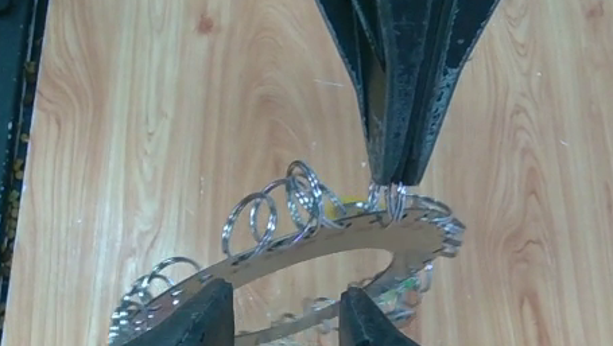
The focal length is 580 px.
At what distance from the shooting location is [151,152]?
410 millimetres

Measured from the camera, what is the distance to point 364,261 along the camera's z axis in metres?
0.41

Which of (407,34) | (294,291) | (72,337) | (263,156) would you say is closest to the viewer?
(407,34)

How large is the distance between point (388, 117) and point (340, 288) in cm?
26.8

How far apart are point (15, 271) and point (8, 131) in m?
0.10

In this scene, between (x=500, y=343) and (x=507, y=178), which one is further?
(x=507, y=178)

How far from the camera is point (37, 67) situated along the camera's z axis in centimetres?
42.0

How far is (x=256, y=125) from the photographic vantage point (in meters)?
0.43

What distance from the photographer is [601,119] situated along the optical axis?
495mm

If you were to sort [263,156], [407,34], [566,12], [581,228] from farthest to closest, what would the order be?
[566,12] > [581,228] > [263,156] > [407,34]

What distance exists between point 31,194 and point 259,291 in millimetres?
165

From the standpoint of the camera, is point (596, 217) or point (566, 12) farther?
point (566, 12)

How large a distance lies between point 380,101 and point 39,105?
1.081 feet

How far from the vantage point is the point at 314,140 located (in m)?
0.44

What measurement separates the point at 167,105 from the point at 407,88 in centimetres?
31.2

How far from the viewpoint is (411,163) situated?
0.516ft

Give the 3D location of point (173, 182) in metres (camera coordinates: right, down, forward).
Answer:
(-0.093, 0.007, 0.405)

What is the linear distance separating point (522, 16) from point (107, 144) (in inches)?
14.43

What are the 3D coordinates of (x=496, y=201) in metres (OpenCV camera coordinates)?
(0.147, 0.022, 0.446)

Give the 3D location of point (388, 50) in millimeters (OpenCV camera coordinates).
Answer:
(19, -28, 135)

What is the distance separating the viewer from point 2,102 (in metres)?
0.40

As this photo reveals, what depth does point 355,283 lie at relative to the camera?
15.71 inches

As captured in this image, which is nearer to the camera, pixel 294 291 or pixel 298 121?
pixel 294 291
